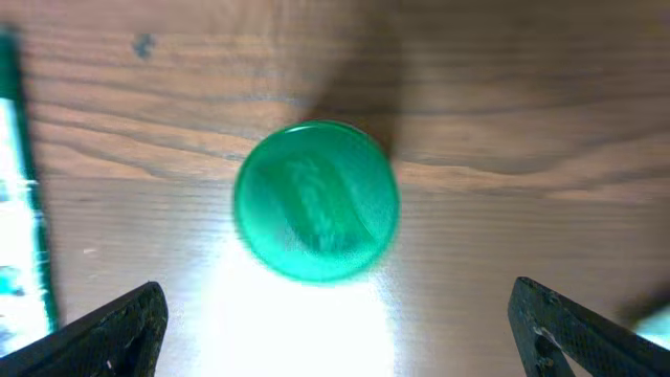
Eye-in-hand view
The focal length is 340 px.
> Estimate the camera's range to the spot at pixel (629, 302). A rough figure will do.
21 cm.
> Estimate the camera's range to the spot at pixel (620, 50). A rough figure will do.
19 cm.
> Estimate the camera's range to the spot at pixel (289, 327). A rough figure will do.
23 cm.
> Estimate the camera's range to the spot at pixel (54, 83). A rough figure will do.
22 cm.
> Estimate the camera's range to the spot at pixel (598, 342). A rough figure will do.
6 cm.
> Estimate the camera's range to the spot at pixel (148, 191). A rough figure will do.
22 cm.
